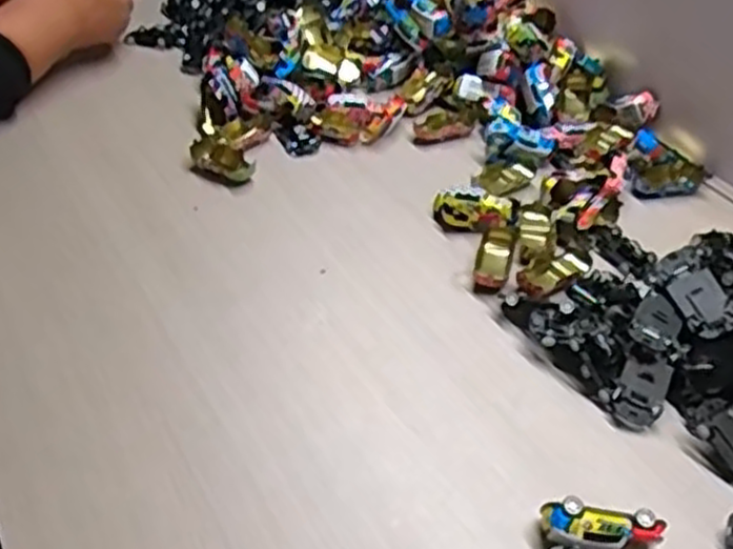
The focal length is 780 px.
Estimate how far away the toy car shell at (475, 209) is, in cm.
64.9
